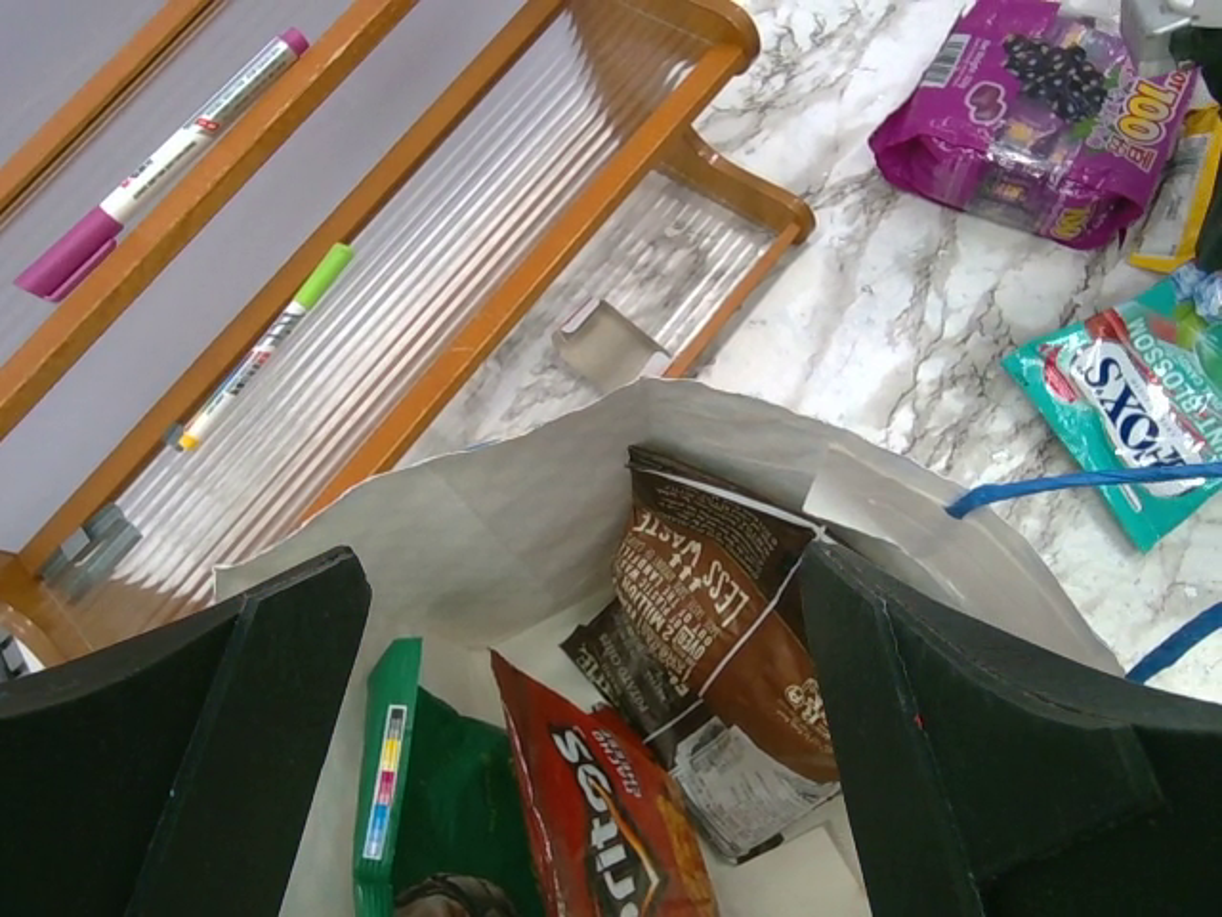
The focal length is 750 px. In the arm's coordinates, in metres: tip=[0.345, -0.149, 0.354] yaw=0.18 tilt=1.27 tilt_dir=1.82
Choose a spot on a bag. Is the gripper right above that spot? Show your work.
Bag: at (485, 545)
Spot straight below the gripper: (703, 680)
Gap right in the image ≈ -0.081 m
Gap up in the image ≈ 0.050 m
Image right, in the arm's axes = (cos(yaw), sin(yaw)) = (cos(0.18), sin(0.18)) = (0.984, 0.179)
Image up, in the arm's axes = (-sin(yaw), cos(yaw)) = (-0.179, 0.984)
Move = gap right × image right + gap up × image up = -0.081 × (0.984, 0.179) + 0.050 × (-0.179, 0.984) = (-0.089, 0.035) m
Target = tip + move = (0.345, -0.149) + (-0.089, 0.035) = (0.256, -0.114) m
Distance to move = √((-0.089)² + 0.035²) = 0.096 m
Lined up (within 0.02 m)? 0.096 ≥ 0.02, so no
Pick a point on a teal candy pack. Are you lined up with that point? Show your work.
Teal candy pack: at (1127, 383)
Spot straight below the gripper: (703, 680)
Gap right in the image ≈ 0.250 m
Gap up in the image ≈ 0.169 m
Image right, in the arm's axes = (cos(yaw), sin(yaw)) = (cos(0.18), sin(0.18)) = (0.984, 0.179)
Image up, in the arm's axes = (-sin(yaw), cos(yaw)) = (-0.179, 0.984)
Move = gap right × image right + gap up × image up = 0.250 × (0.984, 0.179) + 0.169 × (-0.179, 0.984) = (0.216, 0.211) m
Target = tip + move = (0.345, -0.149) + (0.216, 0.211) = (0.561, 0.062) m
Distance to move = √(0.216² + 0.211²) = 0.302 m
Lined up (within 0.02 m)? 0.302 ≥ 0.02, so no
